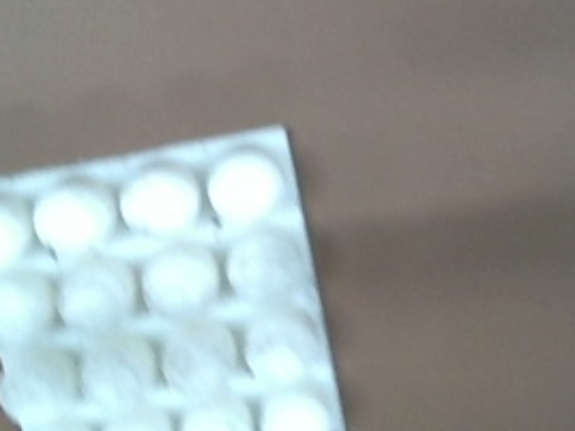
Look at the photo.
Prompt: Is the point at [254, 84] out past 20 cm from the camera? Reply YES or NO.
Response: YES.

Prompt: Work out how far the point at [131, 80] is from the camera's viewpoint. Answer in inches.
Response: Approx. 11.8 in.

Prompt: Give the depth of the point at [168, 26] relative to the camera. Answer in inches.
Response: Approx. 11.6 in.

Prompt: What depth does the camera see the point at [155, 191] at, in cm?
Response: Approx. 29.1 cm.

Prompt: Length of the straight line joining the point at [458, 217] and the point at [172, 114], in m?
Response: Approx. 0.113 m.

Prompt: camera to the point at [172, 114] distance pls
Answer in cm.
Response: Approx. 30.4 cm.

